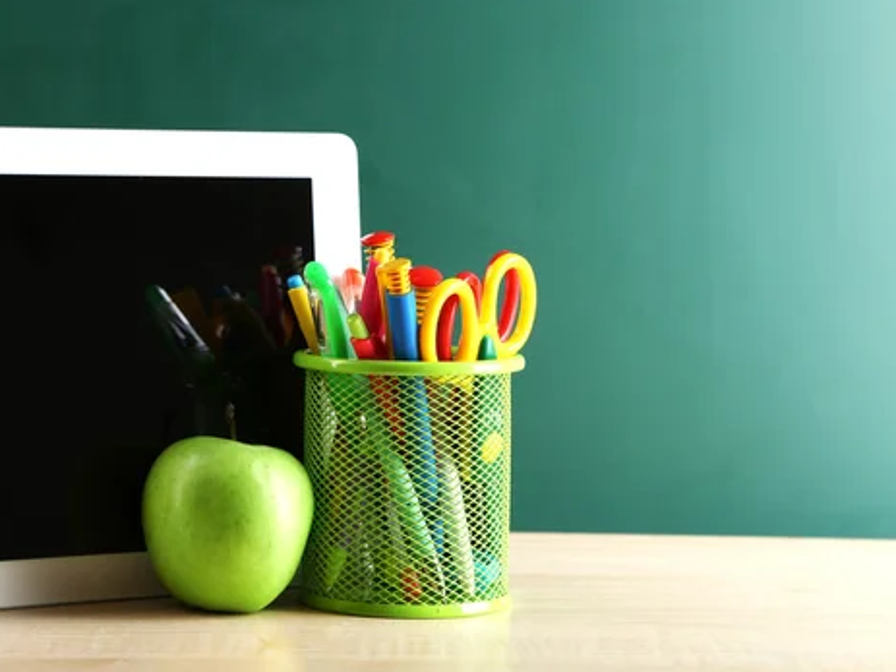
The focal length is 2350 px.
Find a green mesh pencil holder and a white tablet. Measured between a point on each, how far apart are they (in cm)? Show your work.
Green mesh pencil holder: pixel (407, 487), depth ≈ 89.8 cm
White tablet: pixel (29, 345), depth ≈ 91.9 cm
Gap across the image ≈ 15.7 cm
Depth gap = 91.9 - 89.8 = 2.1 cm
Total distance = sqrt(gap across the image^2 + depth gap^2) = sqrt(15.7^2 + 2.1^2) = 15.8 cm
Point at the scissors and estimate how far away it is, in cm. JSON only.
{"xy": [488, 314], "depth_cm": 92.0}
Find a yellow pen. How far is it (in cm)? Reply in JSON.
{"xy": [302, 310], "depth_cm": 93.3}
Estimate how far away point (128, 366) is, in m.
0.934
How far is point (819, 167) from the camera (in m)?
1.153
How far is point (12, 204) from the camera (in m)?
0.918
